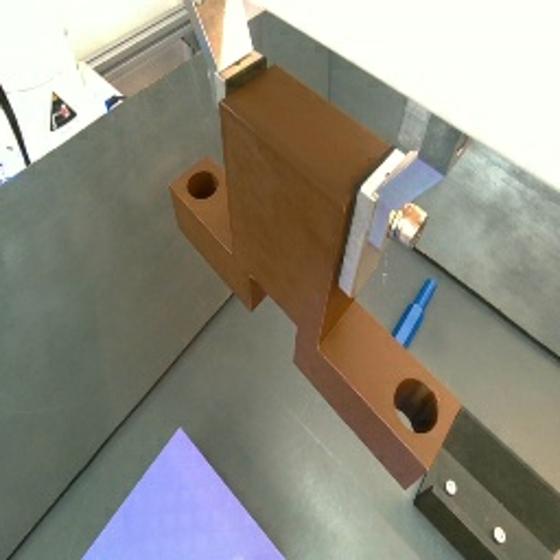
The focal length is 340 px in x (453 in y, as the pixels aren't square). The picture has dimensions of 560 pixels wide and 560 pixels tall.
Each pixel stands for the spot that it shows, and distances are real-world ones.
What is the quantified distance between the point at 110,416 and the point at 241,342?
15.6 centimetres

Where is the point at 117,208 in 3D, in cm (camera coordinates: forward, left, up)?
(35.8, 16.4, 5.8)

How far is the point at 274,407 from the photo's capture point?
1.274ft

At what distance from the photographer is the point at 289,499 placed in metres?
0.347

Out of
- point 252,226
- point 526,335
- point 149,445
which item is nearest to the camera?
point 252,226

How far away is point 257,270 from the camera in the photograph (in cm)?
18.6

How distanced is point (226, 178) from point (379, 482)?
0.998 ft

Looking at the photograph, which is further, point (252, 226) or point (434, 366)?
point (434, 366)

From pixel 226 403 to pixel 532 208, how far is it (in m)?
0.413

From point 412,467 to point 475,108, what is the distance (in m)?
0.134

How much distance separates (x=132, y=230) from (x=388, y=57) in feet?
1.131

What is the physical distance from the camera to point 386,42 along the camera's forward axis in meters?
0.070

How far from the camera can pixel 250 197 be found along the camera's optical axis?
157 mm

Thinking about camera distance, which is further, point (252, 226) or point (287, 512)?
point (287, 512)

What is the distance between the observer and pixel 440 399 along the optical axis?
0.165 metres

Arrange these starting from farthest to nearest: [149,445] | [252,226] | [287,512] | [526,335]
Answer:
1. [526,335]
2. [149,445]
3. [287,512]
4. [252,226]

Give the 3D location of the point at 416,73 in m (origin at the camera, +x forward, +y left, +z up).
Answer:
(0.069, -0.029, 0.032)

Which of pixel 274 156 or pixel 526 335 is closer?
pixel 274 156

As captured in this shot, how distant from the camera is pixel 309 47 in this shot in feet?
1.647

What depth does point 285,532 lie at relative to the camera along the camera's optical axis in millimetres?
334

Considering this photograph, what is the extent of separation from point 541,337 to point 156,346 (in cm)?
47.1

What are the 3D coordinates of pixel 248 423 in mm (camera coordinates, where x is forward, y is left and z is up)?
(380, 28, -117)

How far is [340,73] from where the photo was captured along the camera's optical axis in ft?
1.730
